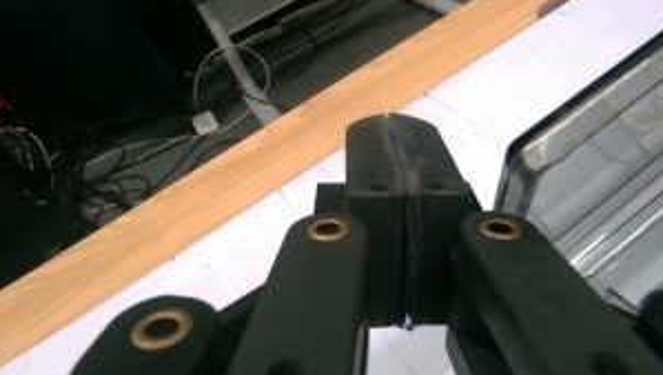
How much farther away does point (52,80) sit than point (21,347) in meters? Tell me briefly. By about 1.222 meters.
How much farther away does point (185,38) sit than point (524,123) in meters? Tell me briefly. By about 1.208 meters.
How much farther away does point (253,29) sit than point (342,291) in meters? Tell me briefly. By about 1.895 meters.
